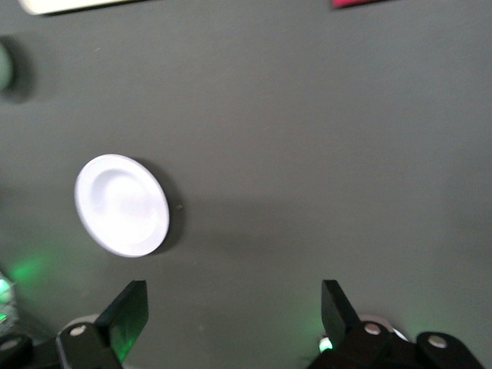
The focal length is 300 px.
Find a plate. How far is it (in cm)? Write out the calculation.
Pixel: (120, 199)
Edges: (91, 160), (152, 251)
Size in pixels = sqrt((152 - 91)^2 + (251 - 160)^2) = 110 px
Actual size: about 21.9 cm
Distance from the camera = focal length * actual size / size in pixels = 300 * 21.9 / 110 = 59.7 cm
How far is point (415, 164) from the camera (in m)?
0.46
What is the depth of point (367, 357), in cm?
8.8
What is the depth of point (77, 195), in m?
0.67
